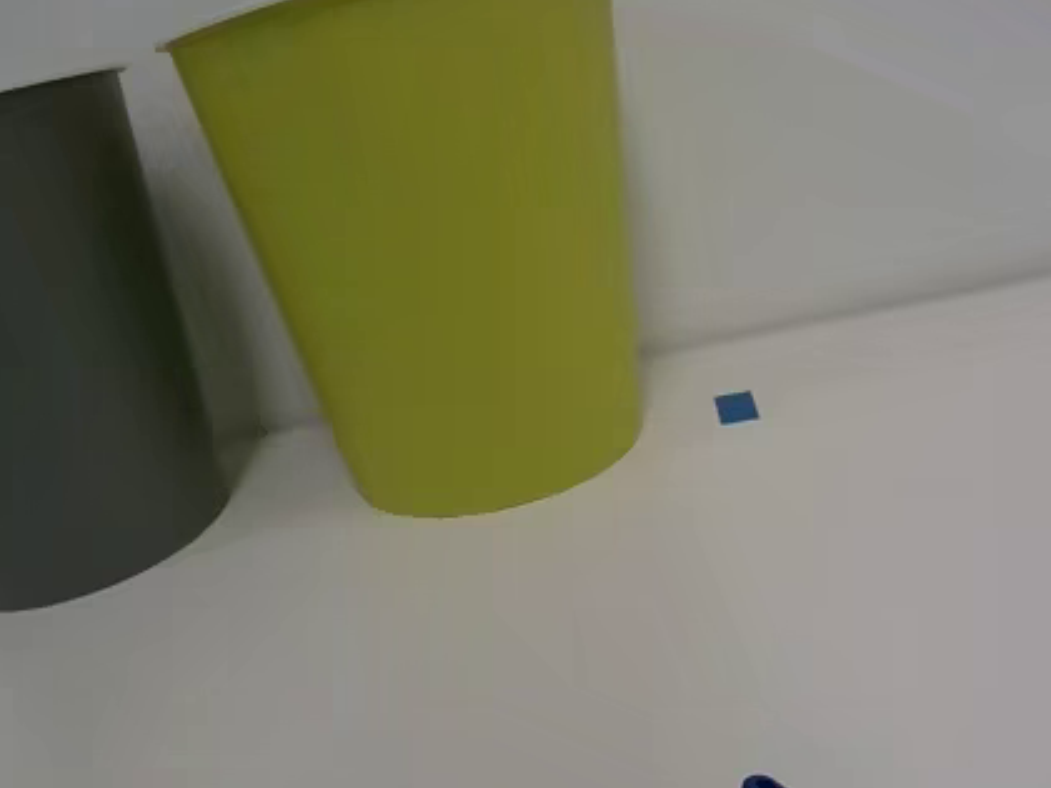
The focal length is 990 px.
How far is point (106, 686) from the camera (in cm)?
41.0
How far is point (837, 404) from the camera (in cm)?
48.2
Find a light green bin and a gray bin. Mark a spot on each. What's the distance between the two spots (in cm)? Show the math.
Light green bin: pixel (439, 203), depth ≈ 40.0 cm
Gray bin: pixel (21, 358), depth ≈ 44.0 cm
Difference across the image ≈ 19.7 cm
Depth difference = 44.0 − 40.0 = 4.0 cm
Distance = √(difference across the image² + depth difference²) = √(19.7² + 4.0²) = 20.1 cm
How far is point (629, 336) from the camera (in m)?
0.486
